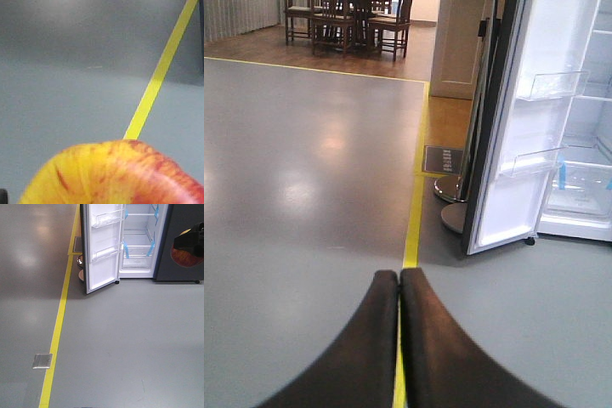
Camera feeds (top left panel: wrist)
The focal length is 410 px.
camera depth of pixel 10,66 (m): 2.0
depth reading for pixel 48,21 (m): 2.2
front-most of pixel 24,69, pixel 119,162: pixel 119,162
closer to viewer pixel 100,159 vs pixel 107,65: pixel 100,159
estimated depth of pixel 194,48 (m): 1.8
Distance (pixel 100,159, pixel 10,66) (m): 2.0
